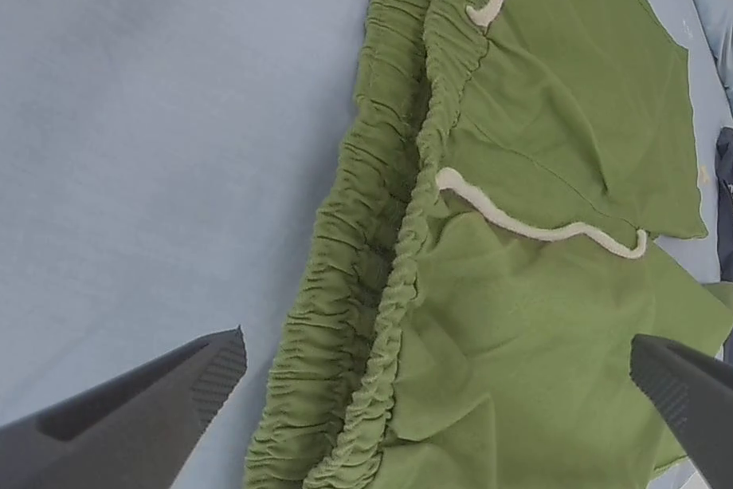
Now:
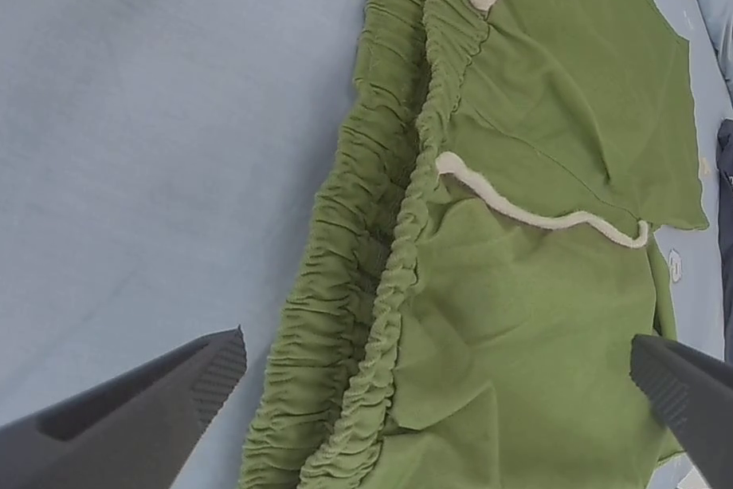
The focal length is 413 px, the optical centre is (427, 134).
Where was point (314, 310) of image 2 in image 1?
[315, 325]
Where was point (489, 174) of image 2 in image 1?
[487, 187]
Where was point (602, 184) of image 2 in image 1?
[600, 195]
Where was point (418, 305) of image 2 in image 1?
[417, 319]
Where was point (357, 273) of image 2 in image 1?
[357, 287]
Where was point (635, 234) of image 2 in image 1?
[633, 245]
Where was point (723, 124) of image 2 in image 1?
[722, 133]
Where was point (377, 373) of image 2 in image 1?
[378, 387]
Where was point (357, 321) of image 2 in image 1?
[357, 334]
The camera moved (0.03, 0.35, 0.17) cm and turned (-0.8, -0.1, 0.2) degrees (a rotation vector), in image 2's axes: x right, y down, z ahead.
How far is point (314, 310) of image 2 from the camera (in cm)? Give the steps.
Match in image 1: (315, 325)
Lens distortion: too large to triangulate
Estimated depth ≈ 12.5 cm
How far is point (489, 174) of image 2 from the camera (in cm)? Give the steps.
Match in image 1: (487, 187)
Lens distortion: small
With the camera's turn undone = (487, 187) rotated by (0.8, 0.1, -0.2) degrees = (488, 181)
Parallax in y = 181 − 174 = 7 px, too small to triangulate
Estimated depth ≈ 18.6 cm
